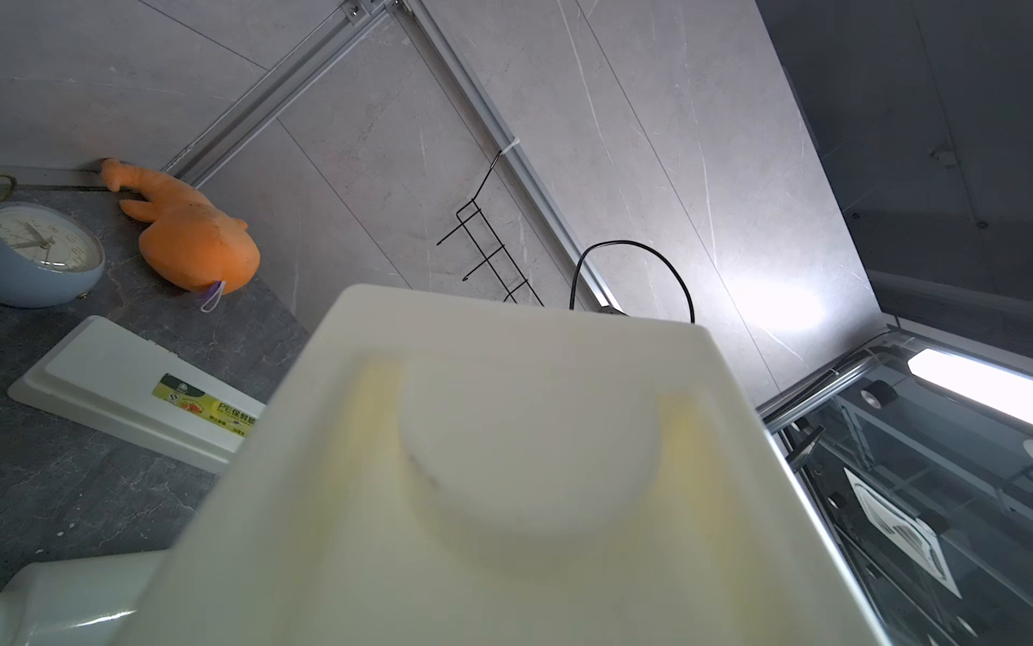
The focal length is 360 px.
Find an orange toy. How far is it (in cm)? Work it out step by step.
Pixel: (189, 246)
Endpoints: (147, 263), (196, 190)
Size in the image = √((196 − 147)² + (263 − 190)²) = 88 px
True size ≈ 10.9 cm
Distance from the camera = focal length × true size / size in the image = 360 × 10.9 / 88 = 44.6 cm
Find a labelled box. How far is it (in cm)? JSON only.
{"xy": [122, 386], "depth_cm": 33.9}
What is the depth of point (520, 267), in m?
0.688
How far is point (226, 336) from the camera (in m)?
0.494
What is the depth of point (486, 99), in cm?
59.1
